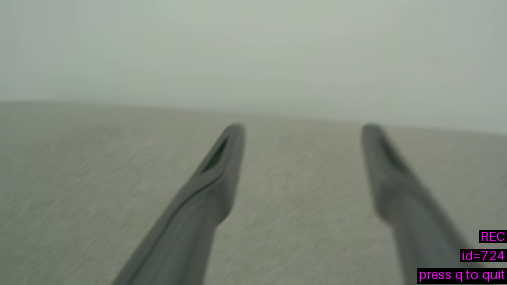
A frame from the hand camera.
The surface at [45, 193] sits fourteen inches from the camera.
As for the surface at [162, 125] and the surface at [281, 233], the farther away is the surface at [162, 125].
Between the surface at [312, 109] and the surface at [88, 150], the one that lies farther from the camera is the surface at [312, 109].
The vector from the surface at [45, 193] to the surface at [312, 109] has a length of nineteen inches.
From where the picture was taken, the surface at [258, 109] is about twenty-seven inches away.
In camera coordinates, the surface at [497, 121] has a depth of twenty-one inches.
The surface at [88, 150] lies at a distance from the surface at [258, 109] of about fourteen inches.
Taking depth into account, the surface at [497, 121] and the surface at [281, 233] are twenty-two inches apart.
